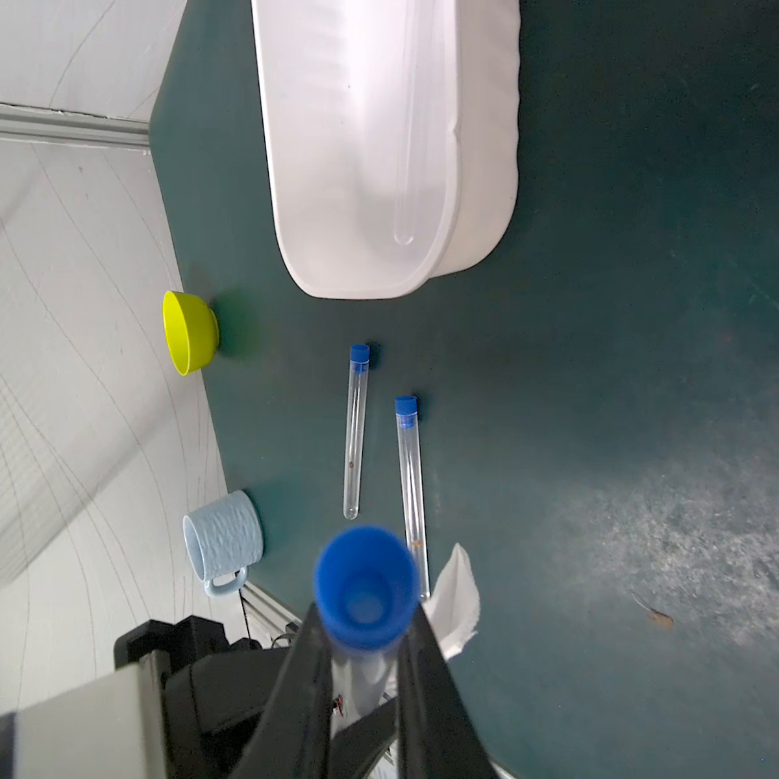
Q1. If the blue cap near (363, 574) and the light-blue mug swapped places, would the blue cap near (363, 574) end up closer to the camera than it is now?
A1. No

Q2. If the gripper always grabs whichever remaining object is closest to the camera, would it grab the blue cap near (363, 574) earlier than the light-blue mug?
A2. Yes

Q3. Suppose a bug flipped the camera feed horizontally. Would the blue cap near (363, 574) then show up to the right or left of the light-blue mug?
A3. Left

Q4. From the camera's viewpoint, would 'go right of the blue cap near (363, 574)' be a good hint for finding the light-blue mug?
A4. No

